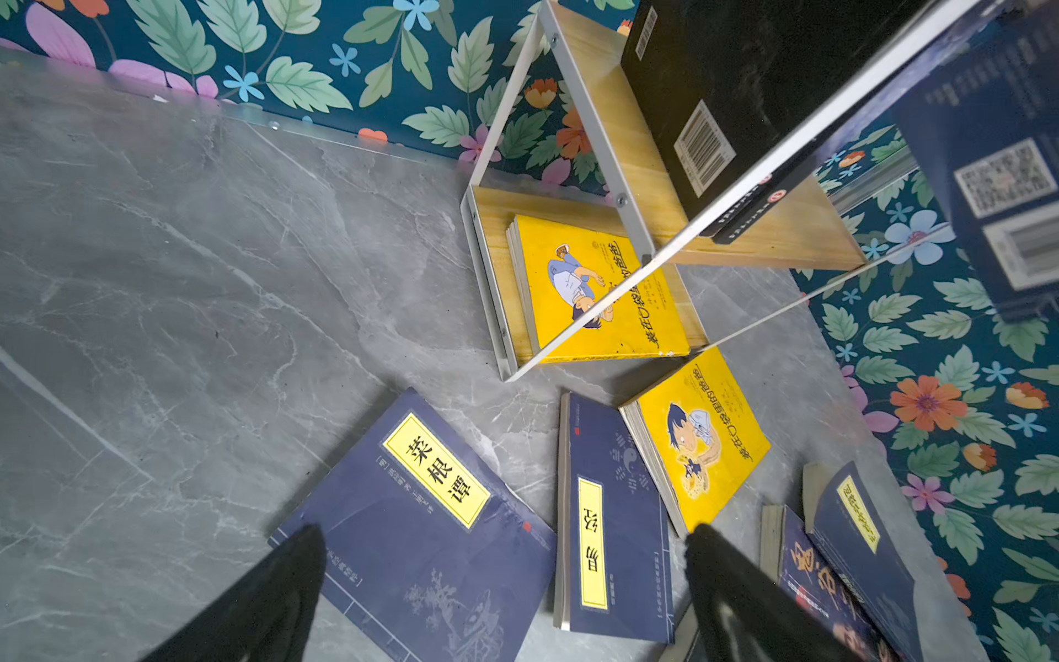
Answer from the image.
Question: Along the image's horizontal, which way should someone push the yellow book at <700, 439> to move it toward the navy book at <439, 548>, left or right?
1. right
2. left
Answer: 2

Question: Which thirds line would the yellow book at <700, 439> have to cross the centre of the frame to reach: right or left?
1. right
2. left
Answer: 2

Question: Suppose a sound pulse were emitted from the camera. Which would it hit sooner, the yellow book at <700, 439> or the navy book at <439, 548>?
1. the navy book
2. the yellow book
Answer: 1

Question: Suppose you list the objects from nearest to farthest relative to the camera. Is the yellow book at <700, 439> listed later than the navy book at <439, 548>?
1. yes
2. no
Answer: 1

